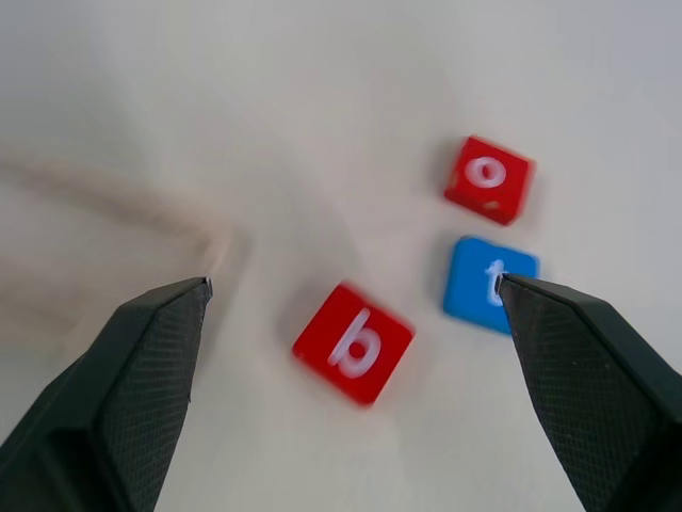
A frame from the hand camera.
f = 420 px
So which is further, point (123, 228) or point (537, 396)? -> Point (123, 228).
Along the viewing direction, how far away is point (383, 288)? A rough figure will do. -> Approx. 15 cm.
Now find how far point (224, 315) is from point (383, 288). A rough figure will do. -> Approx. 6 cm.
